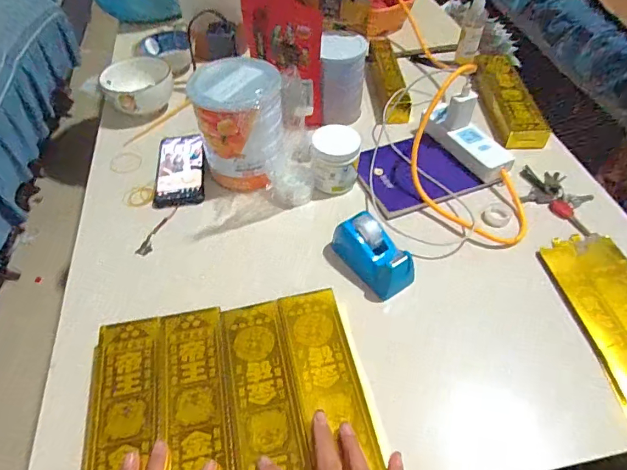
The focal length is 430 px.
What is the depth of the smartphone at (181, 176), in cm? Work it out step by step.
Opposite edges: (178, 136), (178, 206)
Physical span across the view ≈ 11.5 cm
Span in pixels = 206 − 136 = 70 px
Distance from the camera = focal length × physical span / span in pixels = 430 × 11.5 / 70 = 70.6 cm
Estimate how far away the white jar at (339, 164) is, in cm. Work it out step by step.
Opposite edges: (336, 124), (336, 195)
Physical span across the view ≈ 10.7 cm
Span in pixels = 195 − 124 = 71 px
Distance from the camera = focal length × physical span / span in pixels = 430 × 10.7 / 71 = 64.8 cm
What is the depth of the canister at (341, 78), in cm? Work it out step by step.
Opposite edges: (344, 32), (344, 125)
Physical span across the view ≈ 16.4 cm
Span in pixels = 125 − 32 = 93 px
Distance from the camera = focal length × physical span / span in pixels = 430 × 16.4 / 93 = 75.8 cm
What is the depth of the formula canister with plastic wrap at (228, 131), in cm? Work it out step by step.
Opposite edges: (233, 57), (233, 191)
Physical span across the view ≈ 20.2 cm
Span in pixels = 191 − 57 = 134 px
Distance from the camera = focal length × physical span / span in pixels = 430 × 20.2 / 134 = 64.8 cm
